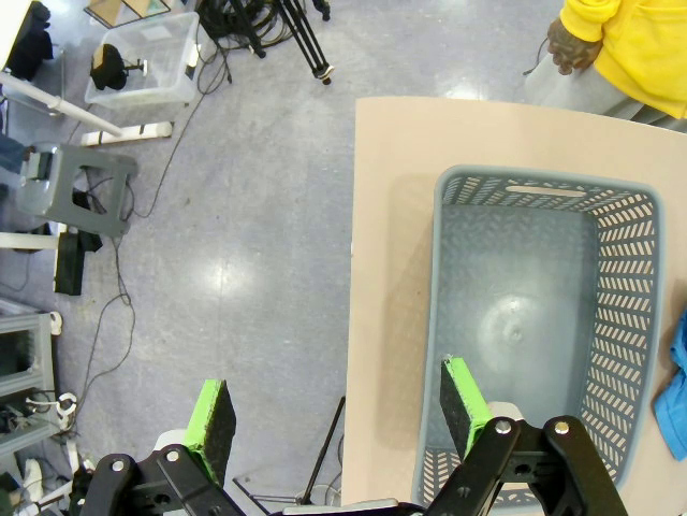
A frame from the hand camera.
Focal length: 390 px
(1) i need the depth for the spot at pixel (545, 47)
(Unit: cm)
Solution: 121.7 cm
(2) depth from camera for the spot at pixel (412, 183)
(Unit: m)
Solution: 0.419 m
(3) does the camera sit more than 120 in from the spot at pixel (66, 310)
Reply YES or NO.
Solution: NO
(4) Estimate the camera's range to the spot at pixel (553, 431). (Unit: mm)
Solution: 90 mm
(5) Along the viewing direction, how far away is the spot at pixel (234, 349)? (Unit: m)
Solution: 1.357 m
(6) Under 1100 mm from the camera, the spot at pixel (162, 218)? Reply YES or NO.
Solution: NO
